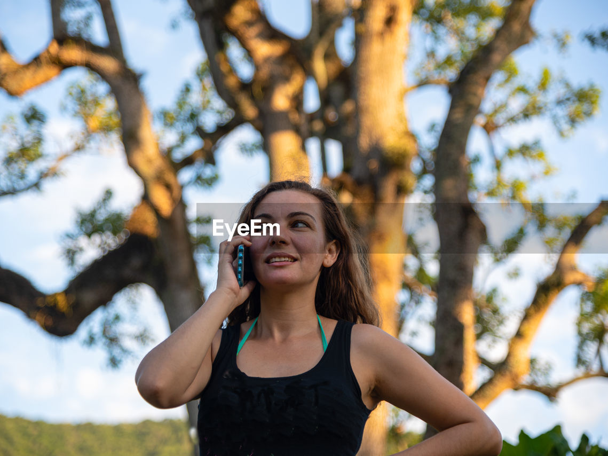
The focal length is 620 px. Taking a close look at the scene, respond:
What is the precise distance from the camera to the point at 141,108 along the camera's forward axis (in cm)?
803

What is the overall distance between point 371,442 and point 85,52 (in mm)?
6133

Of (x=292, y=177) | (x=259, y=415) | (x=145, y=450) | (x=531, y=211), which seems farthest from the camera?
(x=145, y=450)

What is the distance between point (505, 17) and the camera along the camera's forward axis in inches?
294

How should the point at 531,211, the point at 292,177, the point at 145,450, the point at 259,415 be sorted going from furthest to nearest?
1. the point at 145,450
2. the point at 531,211
3. the point at 292,177
4. the point at 259,415

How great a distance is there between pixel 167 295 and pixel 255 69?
323 centimetres

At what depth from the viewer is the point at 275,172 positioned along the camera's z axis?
711 centimetres

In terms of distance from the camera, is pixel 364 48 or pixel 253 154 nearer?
pixel 364 48

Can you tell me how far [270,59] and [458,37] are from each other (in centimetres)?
370

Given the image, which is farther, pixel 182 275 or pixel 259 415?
pixel 182 275

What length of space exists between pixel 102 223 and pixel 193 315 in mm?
7693

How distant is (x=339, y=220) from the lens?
8.82ft

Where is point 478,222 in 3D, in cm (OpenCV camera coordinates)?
(184, -5, 652)

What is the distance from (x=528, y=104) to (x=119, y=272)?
655cm

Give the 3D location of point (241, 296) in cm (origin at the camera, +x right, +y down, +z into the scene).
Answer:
(-24, 26, 235)

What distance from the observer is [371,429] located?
588cm

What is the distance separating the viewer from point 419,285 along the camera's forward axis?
34.3 ft

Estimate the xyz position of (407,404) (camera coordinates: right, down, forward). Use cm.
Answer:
(37, 63, 222)

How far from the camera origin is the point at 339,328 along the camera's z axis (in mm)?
2355

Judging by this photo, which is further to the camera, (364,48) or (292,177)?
(364,48)

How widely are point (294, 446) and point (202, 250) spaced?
290 inches

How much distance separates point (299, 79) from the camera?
337 inches

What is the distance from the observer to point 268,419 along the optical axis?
2.07 m
